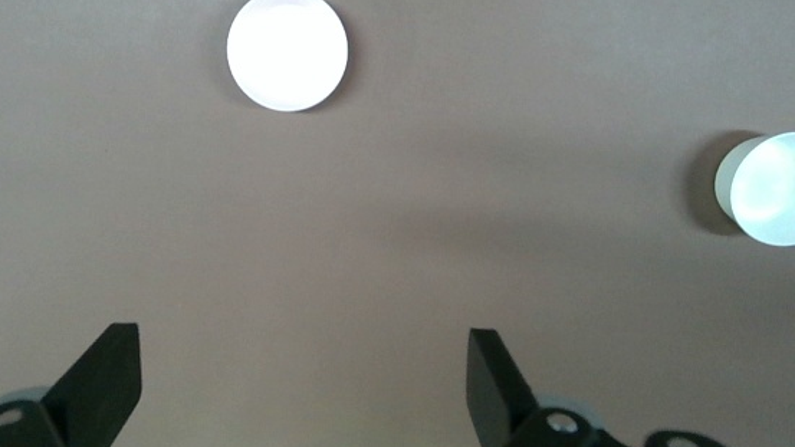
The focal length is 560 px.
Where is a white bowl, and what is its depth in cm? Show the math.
Pixel: (766, 189)
Edges: (754, 137), (754, 239)
Size in pixels = 239 - 137 = 102 px
Actual size ≈ 10.4 cm
Distance = focal length · actual size / size in pixels = 560 · 10.4 / 102 = 57.1 cm
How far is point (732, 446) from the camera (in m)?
0.656
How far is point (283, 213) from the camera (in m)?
0.620
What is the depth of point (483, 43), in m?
0.586
